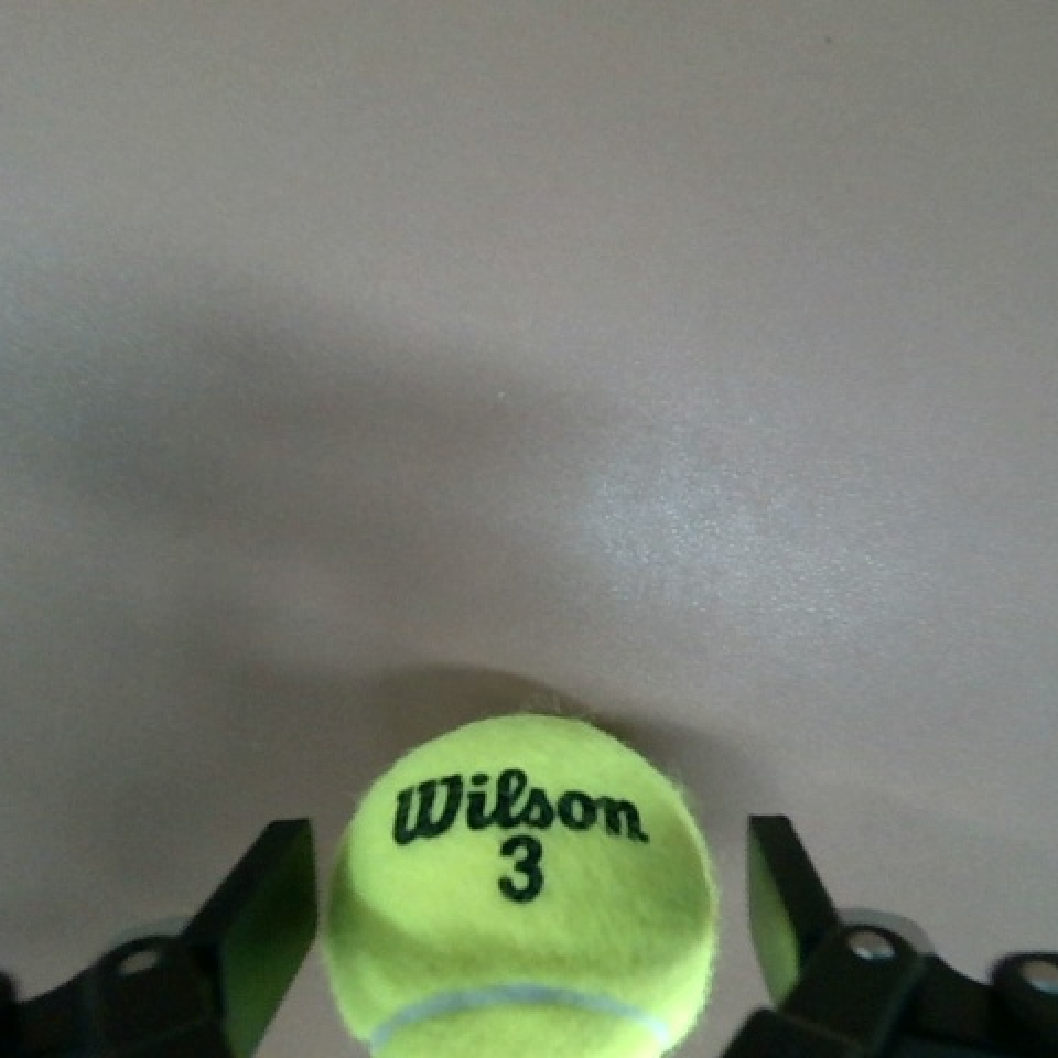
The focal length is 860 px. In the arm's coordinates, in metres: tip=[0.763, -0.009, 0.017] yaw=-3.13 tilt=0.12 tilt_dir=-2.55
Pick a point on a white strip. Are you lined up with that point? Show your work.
White strip: pixel (505, 992)
Going straight down, the gripper lands at: (531, 842)
Gap right in the image: about -0.006 m
Gap up in the image: about -0.004 m
Image right, in the arm's axes = (cos(yaw), sin(yaw)) = (cos(-3.13), sin(-3.13)) = (-1.000, -0.012)
Image up, in the arm's axes = (-sin(yaw), cos(yaw)) = (0.012, -1.000)
Move = gap right * image right + gap up * image up = -0.006 * (-1.000, -0.012) + (-0.004) * (0.012, -1.000) = (0.006, 0.004) m
Target = tip + move = (0.763, -0.009) + (0.006, 0.004) = (0.769, -0.005) m
Distance to move = sqrt(0.006^2 + 0.004^2) = 0.007 m
Lined up (within 0.02 m)? 0.007 < 0.02, so yes
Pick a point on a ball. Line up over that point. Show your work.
Ball: pixel (525, 902)
Going straight down, the gripper lands at: (531, 842)
Gap right in the image: about -0.002 m
Gap up in the image: about 0.008 m (as if seen from straight overhead; perspective puts the point's pixel below the landing spot)
Image right, in the arm's axes = (cos(yaw), sin(yaw)) = (cos(-3.13), sin(-3.13)) = (-1.000, -0.012)
Image up, in the arm's axes = (-sin(yaw), cos(yaw)) = (0.012, -1.000)
Move = gap right * image right + gap up * image up = -0.002 * (-1.000, -0.012) + 0.008 * (0.012, -1.000) = (0.002, -0.008) m
Target = tip + move = (0.763, -0.009) + (0.002, -0.008) = (0.765, -0.017) m
Distance to move = sqrt(0.002^2 + (-0.008)^2) = 0.008 m
Already lined up (within 0.02 m)? 0.008 < 0.02, so yes
